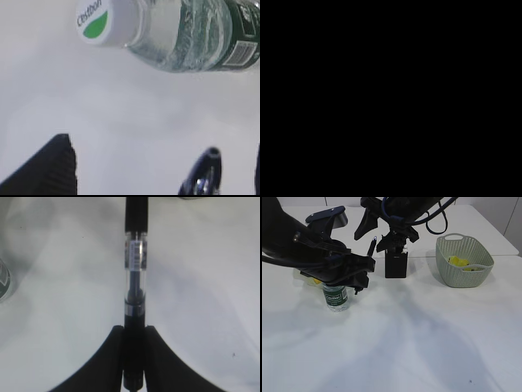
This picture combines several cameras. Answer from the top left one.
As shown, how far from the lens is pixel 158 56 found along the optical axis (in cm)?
22.9

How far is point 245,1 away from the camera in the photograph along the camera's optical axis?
0.289m

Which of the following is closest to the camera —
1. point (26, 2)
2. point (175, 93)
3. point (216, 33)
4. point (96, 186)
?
point (216, 33)

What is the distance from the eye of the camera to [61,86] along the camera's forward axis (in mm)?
540

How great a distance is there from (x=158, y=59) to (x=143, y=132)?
21.2 centimetres

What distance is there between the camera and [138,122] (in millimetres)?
438

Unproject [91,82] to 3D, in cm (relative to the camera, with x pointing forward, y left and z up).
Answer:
(49.5, 4.8, 1.9)

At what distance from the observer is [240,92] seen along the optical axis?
345mm

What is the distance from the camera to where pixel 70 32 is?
1.712 feet

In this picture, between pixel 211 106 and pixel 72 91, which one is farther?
pixel 72 91

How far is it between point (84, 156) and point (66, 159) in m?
0.403

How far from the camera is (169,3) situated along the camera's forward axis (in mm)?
221

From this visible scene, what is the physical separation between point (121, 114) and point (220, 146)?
135mm

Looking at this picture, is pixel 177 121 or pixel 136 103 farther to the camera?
pixel 136 103

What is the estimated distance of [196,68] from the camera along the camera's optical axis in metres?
0.254

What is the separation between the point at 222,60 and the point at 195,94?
4.71 inches

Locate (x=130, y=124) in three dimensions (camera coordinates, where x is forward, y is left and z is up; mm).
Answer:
(448, -1, -30)

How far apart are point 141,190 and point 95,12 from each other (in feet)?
0.910

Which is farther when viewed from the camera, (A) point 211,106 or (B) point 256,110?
(A) point 211,106

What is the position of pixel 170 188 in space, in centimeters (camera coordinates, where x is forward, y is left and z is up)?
(41.0, -4.1, -9.2)

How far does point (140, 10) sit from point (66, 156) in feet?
0.388

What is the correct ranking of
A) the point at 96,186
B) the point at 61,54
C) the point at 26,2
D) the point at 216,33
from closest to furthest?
the point at 216,33 < the point at 96,186 < the point at 61,54 < the point at 26,2

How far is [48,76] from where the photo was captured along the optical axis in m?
0.562
